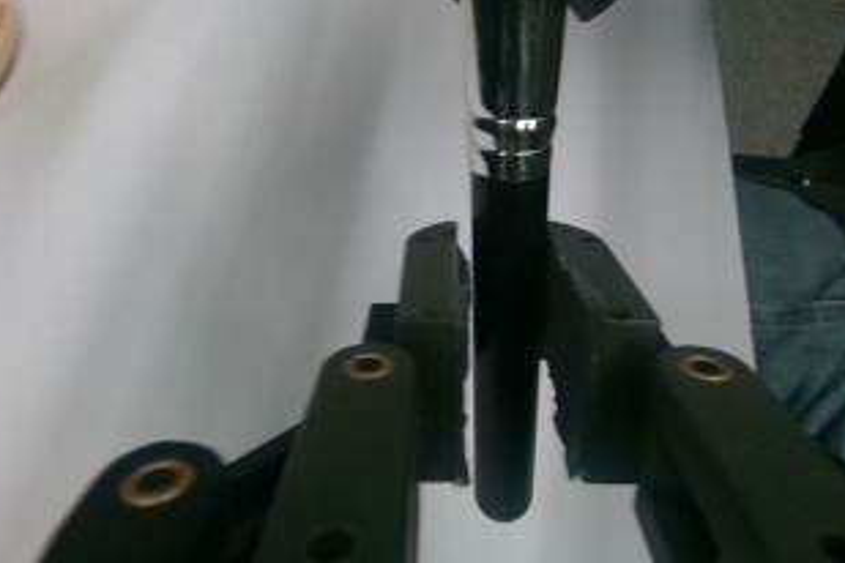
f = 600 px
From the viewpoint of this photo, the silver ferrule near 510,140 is 8.3 cm away.
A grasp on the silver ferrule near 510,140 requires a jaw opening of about 1.1 cm.
